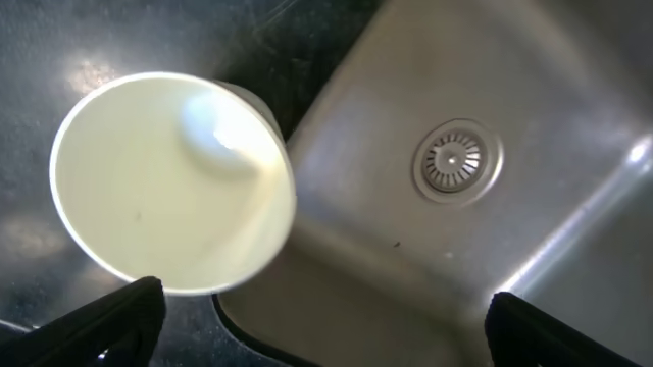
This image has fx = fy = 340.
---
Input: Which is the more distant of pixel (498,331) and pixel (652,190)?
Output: pixel (652,190)
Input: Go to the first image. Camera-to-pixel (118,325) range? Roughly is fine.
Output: 8 centimeters
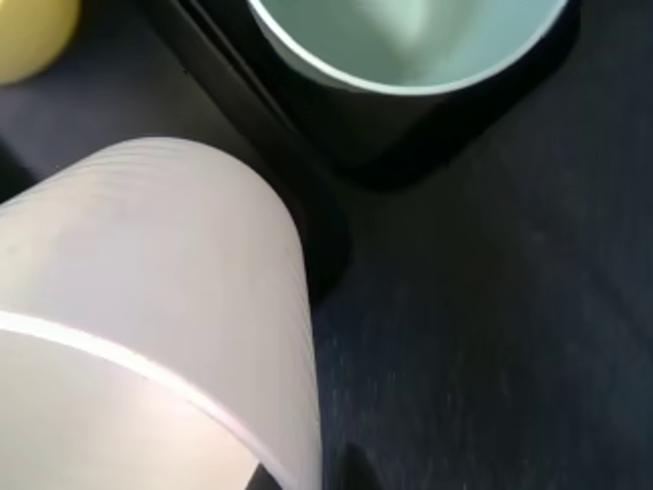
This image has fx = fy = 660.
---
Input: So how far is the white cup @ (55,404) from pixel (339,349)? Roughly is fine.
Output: 11 centimeters
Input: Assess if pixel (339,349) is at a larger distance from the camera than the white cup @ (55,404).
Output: yes
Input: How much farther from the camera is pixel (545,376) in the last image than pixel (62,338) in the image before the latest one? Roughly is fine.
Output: 17 centimeters
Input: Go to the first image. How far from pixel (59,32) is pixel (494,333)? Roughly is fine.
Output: 23 centimeters
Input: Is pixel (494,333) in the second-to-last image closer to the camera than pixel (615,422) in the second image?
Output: yes
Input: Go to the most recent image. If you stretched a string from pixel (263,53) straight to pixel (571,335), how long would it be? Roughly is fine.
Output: 14 centimeters
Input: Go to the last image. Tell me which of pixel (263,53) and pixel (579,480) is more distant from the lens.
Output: pixel (579,480)
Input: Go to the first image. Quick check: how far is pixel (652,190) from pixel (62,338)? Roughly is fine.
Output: 43 centimeters
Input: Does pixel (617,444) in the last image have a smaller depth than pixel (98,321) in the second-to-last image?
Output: no
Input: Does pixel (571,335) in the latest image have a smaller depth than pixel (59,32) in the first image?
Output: no
